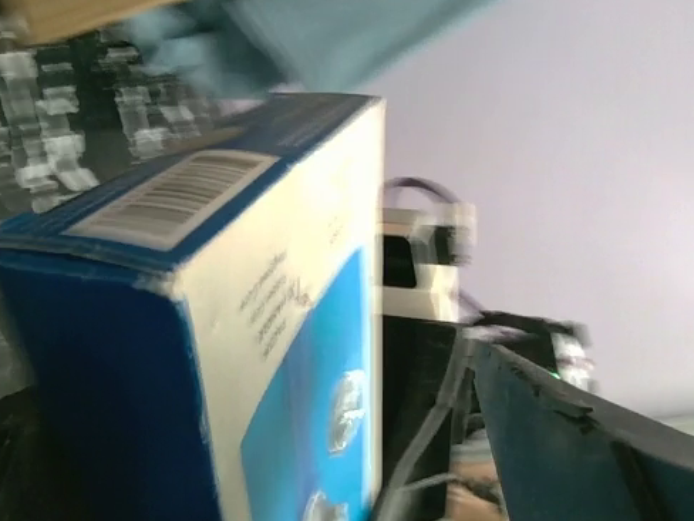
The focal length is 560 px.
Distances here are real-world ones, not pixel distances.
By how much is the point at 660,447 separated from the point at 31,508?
9.5cm

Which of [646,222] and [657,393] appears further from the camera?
[657,393]

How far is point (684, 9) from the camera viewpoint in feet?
2.303

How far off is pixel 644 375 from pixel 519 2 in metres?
0.559

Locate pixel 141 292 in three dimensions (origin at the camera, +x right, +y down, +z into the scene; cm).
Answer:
(-2.4, 0.4, 6.2)

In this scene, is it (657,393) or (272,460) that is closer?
(272,460)

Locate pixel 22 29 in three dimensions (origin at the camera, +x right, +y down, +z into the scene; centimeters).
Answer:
(-22.6, -16.1, 37.8)

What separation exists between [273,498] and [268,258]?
48mm

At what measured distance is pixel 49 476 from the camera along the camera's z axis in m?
0.088

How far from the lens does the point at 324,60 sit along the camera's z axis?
0.606 meters

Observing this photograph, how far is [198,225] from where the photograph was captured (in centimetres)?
7.1

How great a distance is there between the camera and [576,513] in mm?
92

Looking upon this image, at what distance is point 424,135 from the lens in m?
0.789

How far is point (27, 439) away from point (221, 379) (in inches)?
1.35

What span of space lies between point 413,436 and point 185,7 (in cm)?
54.3

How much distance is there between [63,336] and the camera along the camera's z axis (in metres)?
0.069

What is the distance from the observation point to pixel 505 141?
0.776m

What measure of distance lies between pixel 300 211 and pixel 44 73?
38.3 cm

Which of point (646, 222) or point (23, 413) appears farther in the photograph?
point (646, 222)

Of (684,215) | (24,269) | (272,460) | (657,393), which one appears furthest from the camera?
(657,393)

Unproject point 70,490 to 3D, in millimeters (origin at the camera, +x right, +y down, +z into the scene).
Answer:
(-45, 37, 86)

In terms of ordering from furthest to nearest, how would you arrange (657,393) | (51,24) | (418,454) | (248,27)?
(657,393), (248,27), (51,24), (418,454)

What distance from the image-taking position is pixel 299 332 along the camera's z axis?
4.22 inches
